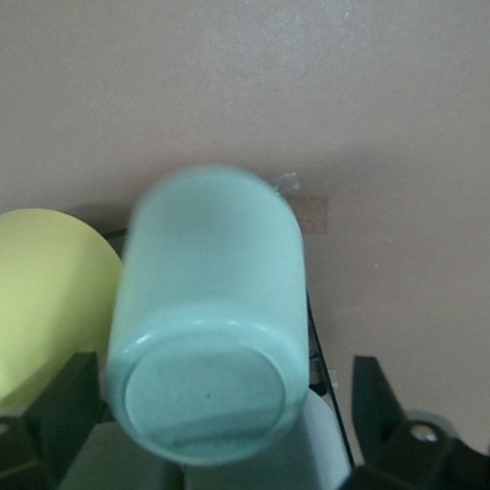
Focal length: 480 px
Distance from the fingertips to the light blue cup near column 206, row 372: 3.4 cm.
